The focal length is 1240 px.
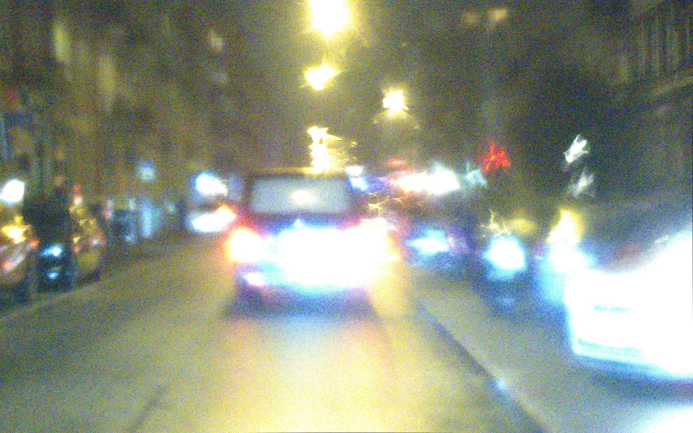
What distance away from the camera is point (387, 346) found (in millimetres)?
13102

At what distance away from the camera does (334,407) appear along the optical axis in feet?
30.1

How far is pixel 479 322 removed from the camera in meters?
15.5

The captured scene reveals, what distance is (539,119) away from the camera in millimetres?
46109

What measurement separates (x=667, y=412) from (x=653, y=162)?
3871 centimetres

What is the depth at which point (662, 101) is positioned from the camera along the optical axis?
143 ft

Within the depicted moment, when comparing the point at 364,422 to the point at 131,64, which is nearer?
the point at 364,422

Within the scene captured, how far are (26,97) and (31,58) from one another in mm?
3867

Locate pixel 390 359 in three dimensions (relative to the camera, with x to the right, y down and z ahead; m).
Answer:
(0.44, 1.39, 11.70)

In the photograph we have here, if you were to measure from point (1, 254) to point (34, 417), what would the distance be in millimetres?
7527

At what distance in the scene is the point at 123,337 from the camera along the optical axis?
1377cm

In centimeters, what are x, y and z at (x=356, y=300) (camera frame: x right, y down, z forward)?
(16, 119, 1671)

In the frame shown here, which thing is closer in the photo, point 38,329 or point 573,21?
point 38,329

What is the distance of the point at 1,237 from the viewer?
16.0m

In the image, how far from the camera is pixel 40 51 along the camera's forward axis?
116 ft

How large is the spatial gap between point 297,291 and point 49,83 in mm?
19370

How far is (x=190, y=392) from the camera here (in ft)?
32.3

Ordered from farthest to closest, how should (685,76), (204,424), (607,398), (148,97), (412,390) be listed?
(148,97)
(685,76)
(412,390)
(607,398)
(204,424)

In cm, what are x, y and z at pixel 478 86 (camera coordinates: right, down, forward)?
(714, -664, 6556)

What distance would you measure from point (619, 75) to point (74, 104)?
75.8 ft

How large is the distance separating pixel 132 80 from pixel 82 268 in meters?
30.8

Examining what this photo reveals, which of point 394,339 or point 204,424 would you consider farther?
point 394,339

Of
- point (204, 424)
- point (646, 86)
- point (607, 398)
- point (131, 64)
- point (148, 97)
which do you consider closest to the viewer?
point (204, 424)
